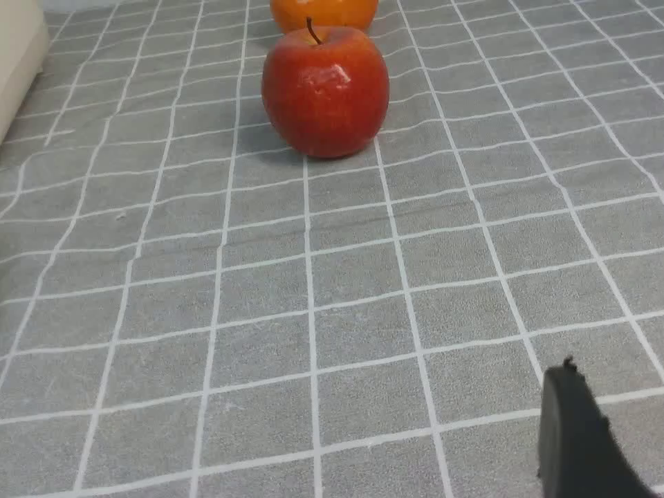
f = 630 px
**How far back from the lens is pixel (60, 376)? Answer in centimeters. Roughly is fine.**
Maybe 31cm.

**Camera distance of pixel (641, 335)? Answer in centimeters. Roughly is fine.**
26cm from the camera.

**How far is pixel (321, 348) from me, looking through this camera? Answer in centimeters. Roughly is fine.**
I'd estimate 30cm.

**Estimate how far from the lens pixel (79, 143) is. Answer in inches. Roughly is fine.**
Pixel (79, 143) sits about 19in away.

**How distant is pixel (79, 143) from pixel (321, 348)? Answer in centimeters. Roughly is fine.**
About 29cm apart.

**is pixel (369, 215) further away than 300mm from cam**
Yep.

